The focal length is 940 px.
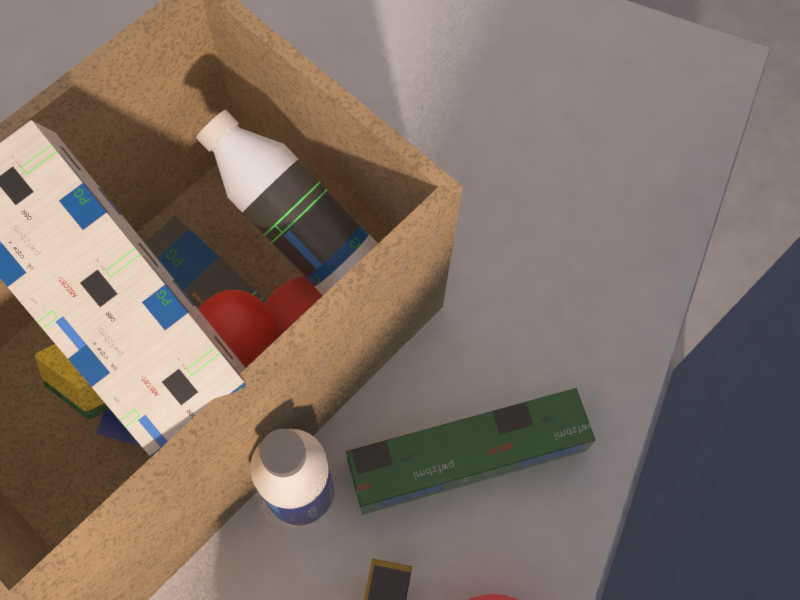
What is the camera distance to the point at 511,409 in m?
0.758

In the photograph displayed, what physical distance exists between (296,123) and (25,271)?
0.265 metres

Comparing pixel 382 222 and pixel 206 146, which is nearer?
pixel 206 146

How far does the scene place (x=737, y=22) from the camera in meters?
2.066

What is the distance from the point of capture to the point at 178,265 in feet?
2.611

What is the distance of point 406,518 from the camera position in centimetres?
76.4

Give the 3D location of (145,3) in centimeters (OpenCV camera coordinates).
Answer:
(-25.7, -30.0, 95.1)

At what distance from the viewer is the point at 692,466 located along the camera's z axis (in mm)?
1325

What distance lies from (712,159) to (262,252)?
434 millimetres

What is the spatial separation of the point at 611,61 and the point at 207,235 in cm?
43.2

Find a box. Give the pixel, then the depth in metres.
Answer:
(469, 450), 0.745 metres

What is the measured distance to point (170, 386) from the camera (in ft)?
1.863

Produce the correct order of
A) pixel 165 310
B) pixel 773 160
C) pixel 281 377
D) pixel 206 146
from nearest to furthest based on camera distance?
pixel 165 310
pixel 281 377
pixel 206 146
pixel 773 160

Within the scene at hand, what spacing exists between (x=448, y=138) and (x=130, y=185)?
0.980 ft

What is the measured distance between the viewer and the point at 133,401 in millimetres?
565

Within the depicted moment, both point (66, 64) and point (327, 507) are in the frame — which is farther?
point (66, 64)

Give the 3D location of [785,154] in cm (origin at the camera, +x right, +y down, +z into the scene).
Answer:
(79.6, -30.0, 194.3)

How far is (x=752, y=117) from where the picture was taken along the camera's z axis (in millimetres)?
1975
